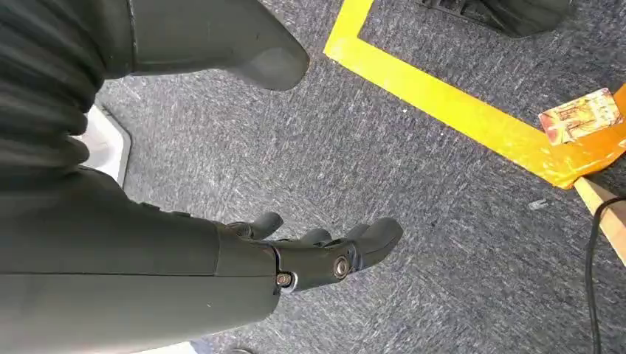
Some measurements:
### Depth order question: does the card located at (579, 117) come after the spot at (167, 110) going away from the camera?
No

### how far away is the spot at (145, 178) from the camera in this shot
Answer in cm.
Approximately 157.7 cm

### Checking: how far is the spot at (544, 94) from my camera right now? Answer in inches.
Approximately 26.1 in

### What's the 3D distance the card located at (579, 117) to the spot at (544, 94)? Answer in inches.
Approximately 3.1 in

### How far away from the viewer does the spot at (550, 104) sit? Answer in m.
Approximately 0.660 m

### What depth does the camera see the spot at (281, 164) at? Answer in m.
Approximately 1.076 m

